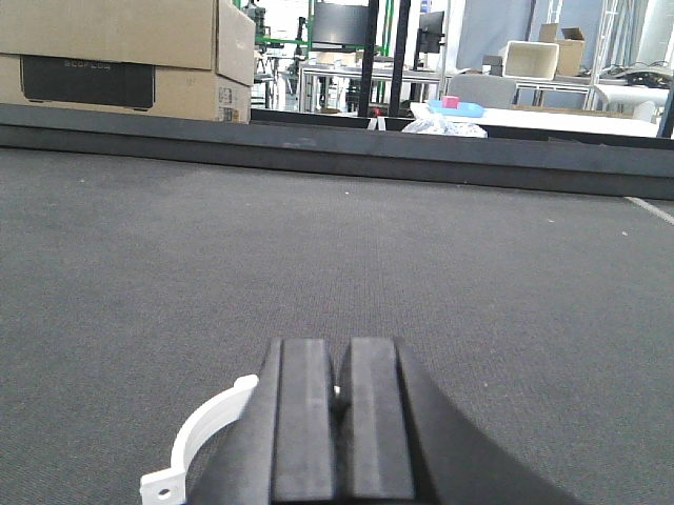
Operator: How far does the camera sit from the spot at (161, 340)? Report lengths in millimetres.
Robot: 410 millimetres.
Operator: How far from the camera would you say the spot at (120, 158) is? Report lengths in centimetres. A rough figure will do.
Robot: 94 centimetres.
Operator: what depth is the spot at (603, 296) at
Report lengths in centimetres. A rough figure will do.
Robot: 53 centimetres.
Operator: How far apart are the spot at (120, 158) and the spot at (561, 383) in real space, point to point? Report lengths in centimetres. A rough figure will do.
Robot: 83 centimetres.
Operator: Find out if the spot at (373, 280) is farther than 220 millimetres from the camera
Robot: Yes.
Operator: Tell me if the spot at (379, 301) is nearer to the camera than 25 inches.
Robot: Yes.
